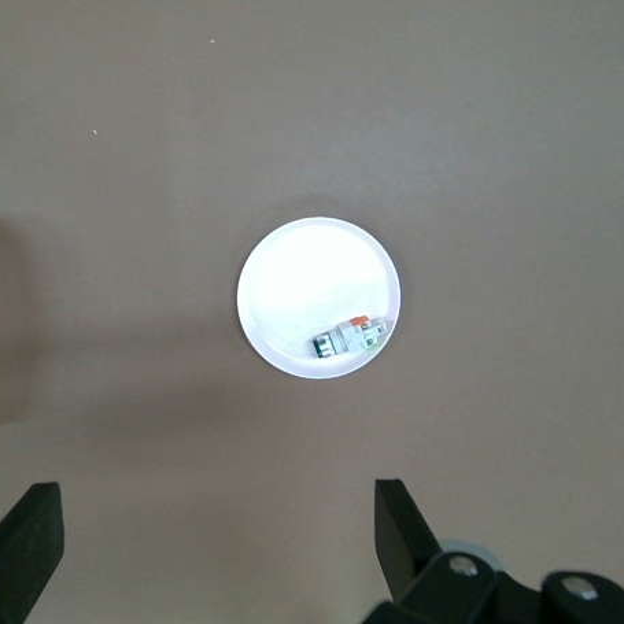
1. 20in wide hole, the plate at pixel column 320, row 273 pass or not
yes
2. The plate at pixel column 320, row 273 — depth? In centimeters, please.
The estimated depth of the plate at pixel column 320, row 273 from the camera is 61.3cm.
